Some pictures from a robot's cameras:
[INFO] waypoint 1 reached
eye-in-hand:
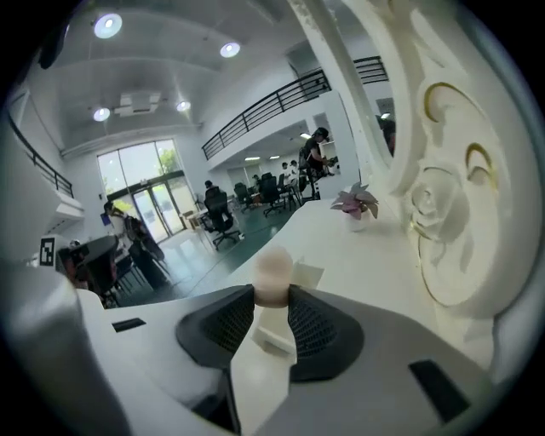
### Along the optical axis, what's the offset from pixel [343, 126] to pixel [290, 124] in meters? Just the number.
1.99

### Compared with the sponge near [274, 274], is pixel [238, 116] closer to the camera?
Nope.

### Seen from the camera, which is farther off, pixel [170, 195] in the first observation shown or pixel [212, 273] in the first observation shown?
pixel [170, 195] in the first observation shown

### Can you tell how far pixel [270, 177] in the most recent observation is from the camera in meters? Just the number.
3.52

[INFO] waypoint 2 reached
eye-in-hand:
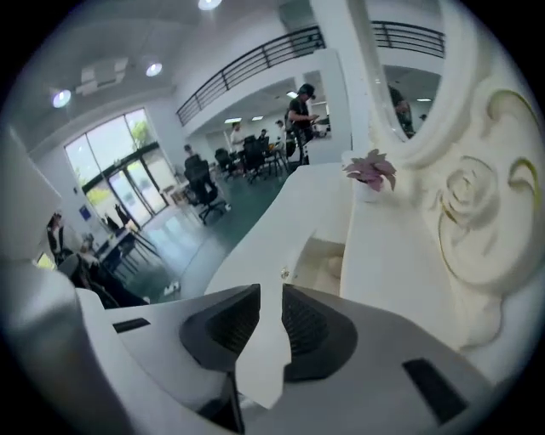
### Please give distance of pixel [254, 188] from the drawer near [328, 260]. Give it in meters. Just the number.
2.92

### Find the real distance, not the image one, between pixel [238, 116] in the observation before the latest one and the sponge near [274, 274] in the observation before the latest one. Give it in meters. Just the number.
5.61

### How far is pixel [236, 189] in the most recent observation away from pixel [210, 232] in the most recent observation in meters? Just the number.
1.69

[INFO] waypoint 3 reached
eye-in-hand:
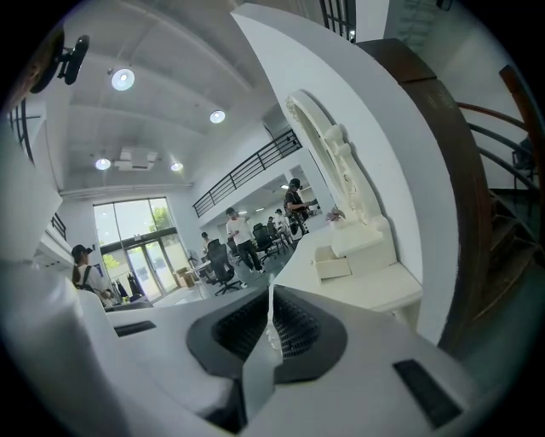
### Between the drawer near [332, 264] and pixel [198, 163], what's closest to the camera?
drawer near [332, 264]

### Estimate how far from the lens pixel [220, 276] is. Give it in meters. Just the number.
2.25

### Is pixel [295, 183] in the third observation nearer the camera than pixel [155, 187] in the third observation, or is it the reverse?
pixel [295, 183] in the third observation

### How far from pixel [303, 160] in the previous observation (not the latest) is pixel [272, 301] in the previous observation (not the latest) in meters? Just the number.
2.32

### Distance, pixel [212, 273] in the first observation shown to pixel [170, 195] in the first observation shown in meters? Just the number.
4.81

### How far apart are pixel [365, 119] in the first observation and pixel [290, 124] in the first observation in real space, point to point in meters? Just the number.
3.86

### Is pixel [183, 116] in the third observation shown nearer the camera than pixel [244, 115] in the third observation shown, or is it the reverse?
pixel [183, 116] in the third observation shown

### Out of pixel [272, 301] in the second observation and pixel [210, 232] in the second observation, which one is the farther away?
pixel [210, 232] in the second observation

